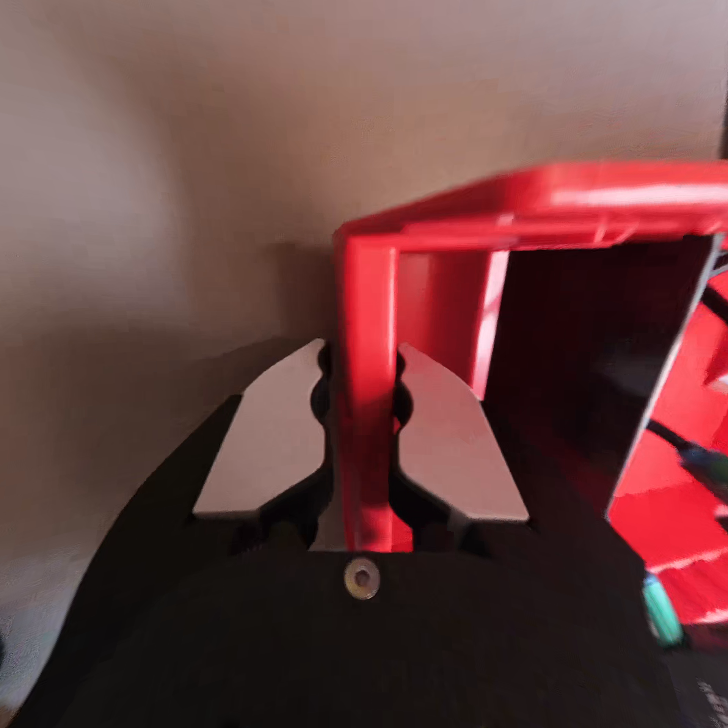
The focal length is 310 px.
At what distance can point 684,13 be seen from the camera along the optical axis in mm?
123

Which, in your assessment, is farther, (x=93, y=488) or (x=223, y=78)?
(x=93, y=488)

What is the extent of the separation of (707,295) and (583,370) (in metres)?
0.096

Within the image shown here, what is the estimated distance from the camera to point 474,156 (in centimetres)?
12.9

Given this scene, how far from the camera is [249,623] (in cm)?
4.4

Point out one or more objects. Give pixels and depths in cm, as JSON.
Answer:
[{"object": "red bin", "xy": [366, 394], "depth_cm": 9.6}]

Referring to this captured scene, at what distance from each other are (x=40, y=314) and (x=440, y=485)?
6.27 inches

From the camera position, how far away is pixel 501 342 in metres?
0.147

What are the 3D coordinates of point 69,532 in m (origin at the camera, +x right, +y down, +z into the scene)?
(-0.151, 0.087, 0.156)

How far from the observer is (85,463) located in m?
0.145

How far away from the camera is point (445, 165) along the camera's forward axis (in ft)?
0.420

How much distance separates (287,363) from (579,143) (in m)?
0.158

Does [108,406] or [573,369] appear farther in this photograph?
[108,406]

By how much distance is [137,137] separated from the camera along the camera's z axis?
106 millimetres

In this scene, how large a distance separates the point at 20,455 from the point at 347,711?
0.598 ft

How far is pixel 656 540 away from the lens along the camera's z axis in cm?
20.4

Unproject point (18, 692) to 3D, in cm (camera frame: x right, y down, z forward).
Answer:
(-21.5, 20.4, 19.0)

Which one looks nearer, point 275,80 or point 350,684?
point 350,684
